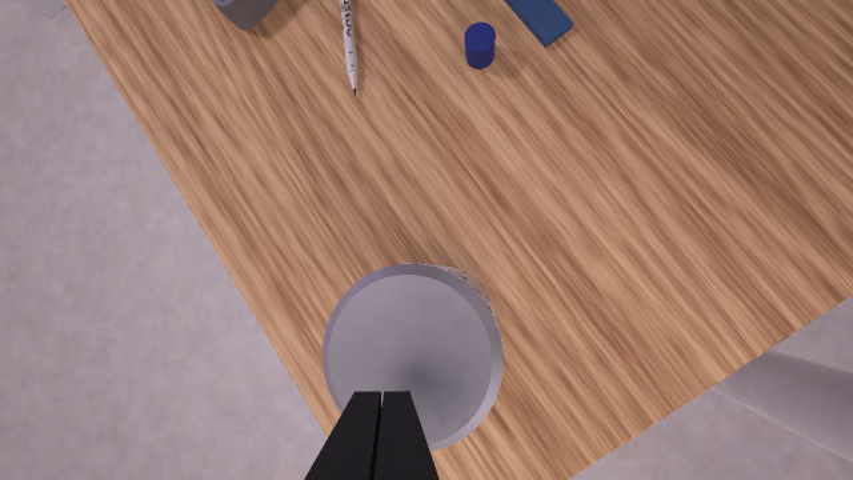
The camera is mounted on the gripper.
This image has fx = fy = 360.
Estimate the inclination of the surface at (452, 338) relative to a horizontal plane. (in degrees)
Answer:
0°
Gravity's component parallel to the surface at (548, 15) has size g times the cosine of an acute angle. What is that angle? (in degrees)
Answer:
90°
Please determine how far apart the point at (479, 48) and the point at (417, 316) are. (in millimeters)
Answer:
190 millimeters
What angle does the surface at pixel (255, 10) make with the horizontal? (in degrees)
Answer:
90°
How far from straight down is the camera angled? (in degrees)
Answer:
10°
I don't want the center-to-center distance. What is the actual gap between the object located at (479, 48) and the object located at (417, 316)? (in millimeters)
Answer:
141 millimeters
